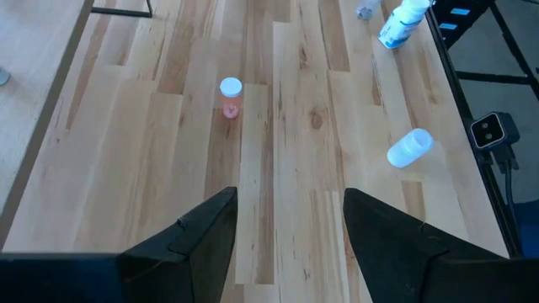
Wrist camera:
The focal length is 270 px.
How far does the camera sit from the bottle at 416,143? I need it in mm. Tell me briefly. Relative to the camera, the bottle at 416,143 sits at a depth of 343mm.
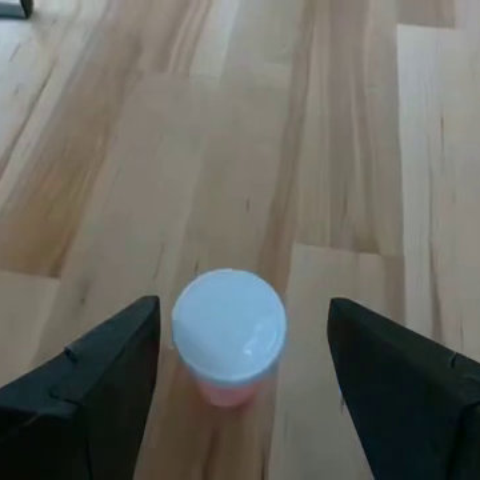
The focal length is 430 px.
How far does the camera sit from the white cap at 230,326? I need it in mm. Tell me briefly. Relative to the camera, the white cap at 230,326 sits at a depth of 97mm.
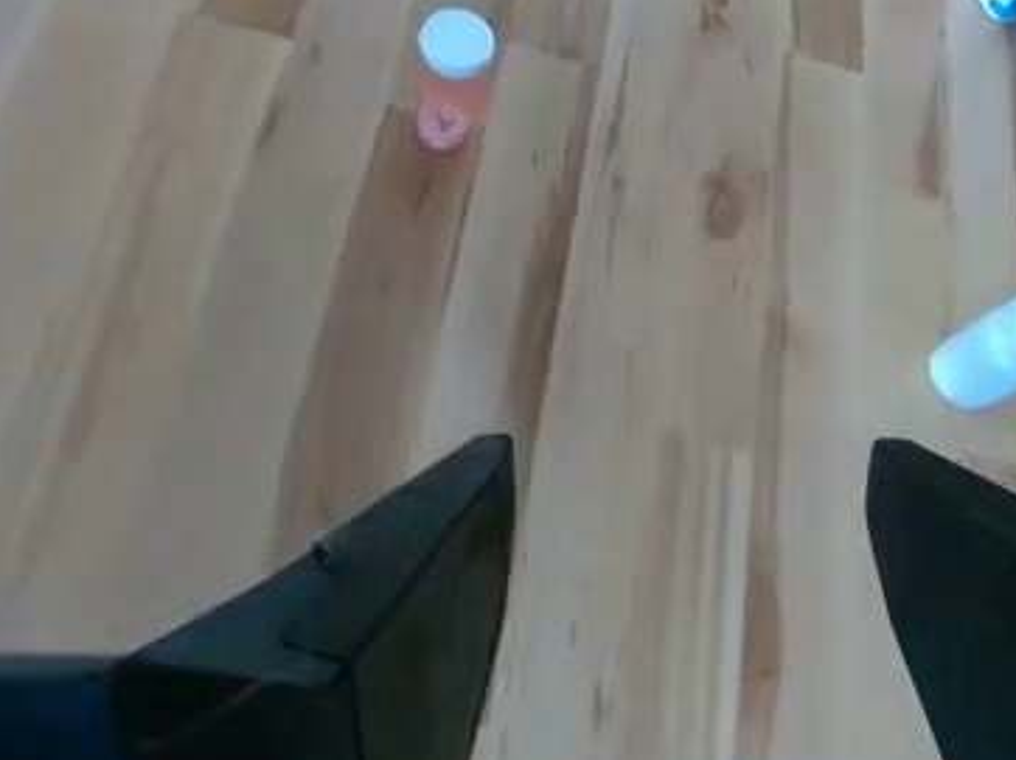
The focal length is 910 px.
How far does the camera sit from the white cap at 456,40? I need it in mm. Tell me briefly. Relative to the camera, the white cap at 456,40 sits at a depth of 329mm.
